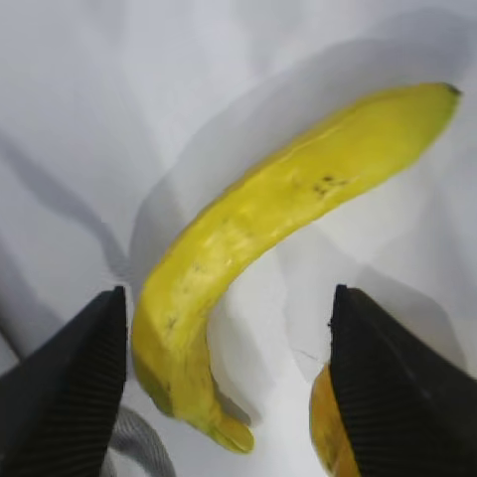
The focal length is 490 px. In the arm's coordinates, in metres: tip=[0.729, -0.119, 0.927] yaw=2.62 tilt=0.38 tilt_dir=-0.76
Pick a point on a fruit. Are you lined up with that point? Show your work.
Fruit: pixel (324, 426)
Where the gripper would land: (293, 224)
Offset right in the image ≈ 0.020 m
Offset up in the image ≈ -0.075 m
Image right, in the arm's axes = (cos(yaw), sin(yaw)) = (cos(2.62), sin(2.62)) = (-0.867, 0.498)
Image up, in the arm's axes = (-sin(yaw), cos(yaw)) = (-0.498, -0.867)
Move = offset right * image right + offset up * image up = 0.020 * (-0.867, 0.498) + (-0.075) * (-0.498, -0.867) = (0.020, 0.075) m
Target = tip + move = (0.729, -0.119) + (0.020, 0.075) = (0.749, -0.044) m
Distance to move = sqrt(0.020^2 + 0.075^2) = 0.078 m
Lined up (within 0.02 m)? 0.078 >= 0.02, so no
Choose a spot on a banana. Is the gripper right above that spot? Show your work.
Banana: pixel (279, 210)
Where the gripper would land: (293, 224)
Offset right in the image ≈ -0.006 m
Offset up in the image ≈ 0.006 m
Image right, in the arm's axes = (cos(yaw), sin(yaw)) = (cos(2.62), sin(2.62)) = (-0.867, 0.498)
Image up, in the arm's axes = (-sin(yaw), cos(yaw)) = (-0.498, -0.867)
Move = offset right * image right + offset up * image up = -0.006 * (-0.867, 0.498) + 0.006 * (-0.498, -0.867) = (0.002, -0.008) m
Target = tip + move = (0.729, -0.119) + (0.002, -0.008) = (0.731, -0.127) m
Distance to move = sqrt(0.002^2 + (-0.008)^2) = 0.008 m
Lined up (within 0.02 m)? 0.008 < 0.02, so yes
